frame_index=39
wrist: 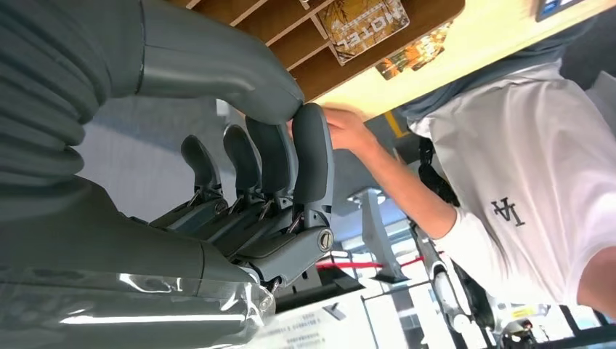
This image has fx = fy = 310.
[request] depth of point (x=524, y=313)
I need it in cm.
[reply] It's 195.1 cm away.
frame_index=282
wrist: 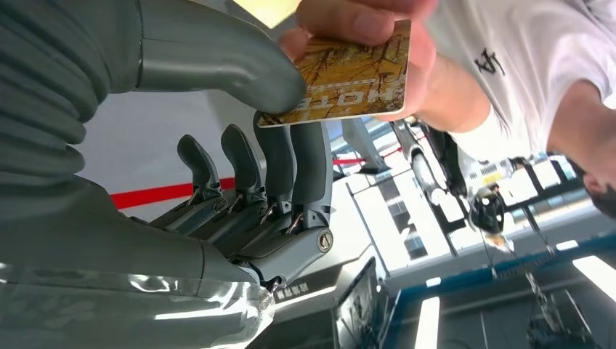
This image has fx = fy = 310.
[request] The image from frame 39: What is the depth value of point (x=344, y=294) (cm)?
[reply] It's 114.9 cm away.
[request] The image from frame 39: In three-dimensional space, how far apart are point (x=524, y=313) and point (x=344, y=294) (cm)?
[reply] About 153.0 cm, straight-line.
